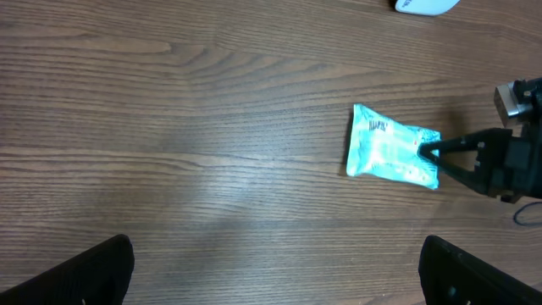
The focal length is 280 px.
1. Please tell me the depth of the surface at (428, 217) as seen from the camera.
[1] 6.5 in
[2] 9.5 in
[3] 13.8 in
3
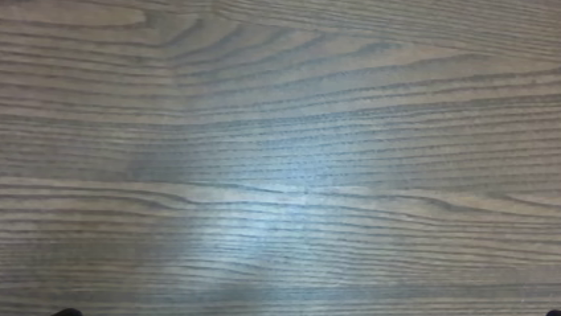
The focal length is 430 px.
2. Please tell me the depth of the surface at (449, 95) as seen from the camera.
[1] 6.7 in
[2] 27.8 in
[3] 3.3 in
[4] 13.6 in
4
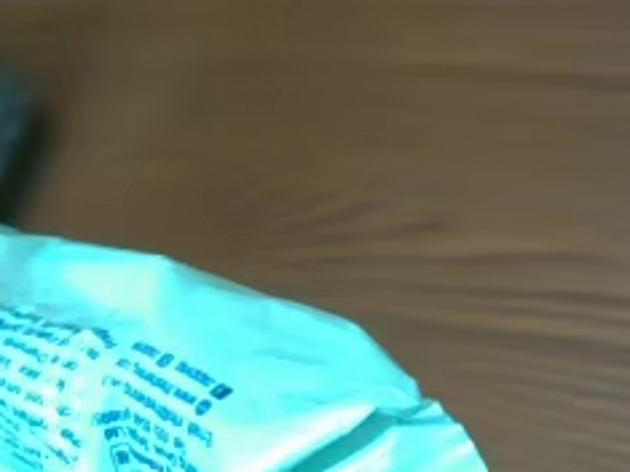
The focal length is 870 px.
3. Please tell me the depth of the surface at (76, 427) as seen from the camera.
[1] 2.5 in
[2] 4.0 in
2
